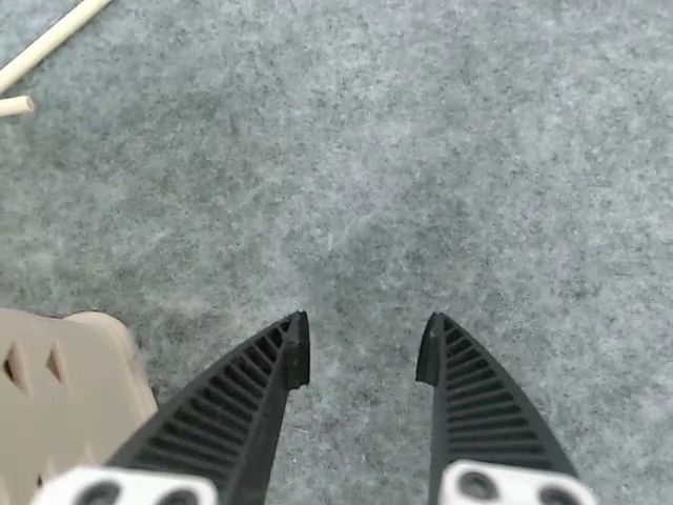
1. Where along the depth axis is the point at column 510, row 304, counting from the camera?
17.3 cm.
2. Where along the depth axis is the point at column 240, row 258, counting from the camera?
17.6 cm.
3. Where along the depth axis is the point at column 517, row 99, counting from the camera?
19.0 cm.
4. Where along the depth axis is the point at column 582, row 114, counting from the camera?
18.8 cm.
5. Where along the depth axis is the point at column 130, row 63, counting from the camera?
19.4 cm.
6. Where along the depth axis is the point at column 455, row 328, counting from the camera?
12.0 cm.
